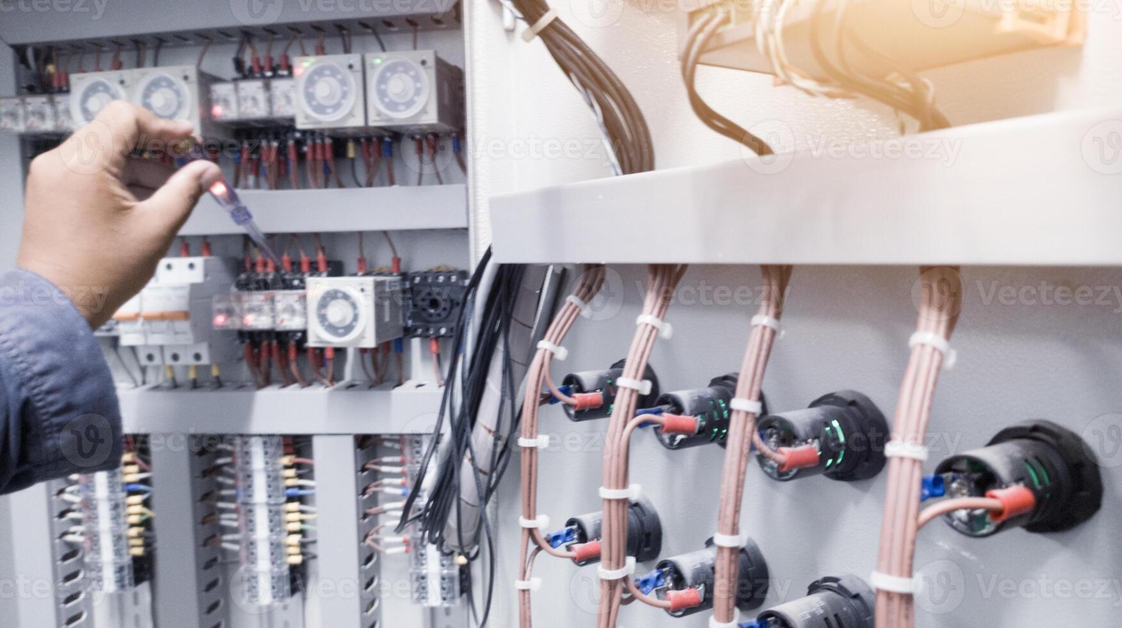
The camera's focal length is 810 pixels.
Measured across, the black round connector at pixel [1030, 470] comes to 1.3 inches.
The camera is separated from the black round connector at pixel [1030, 470] by 9.9 inches.
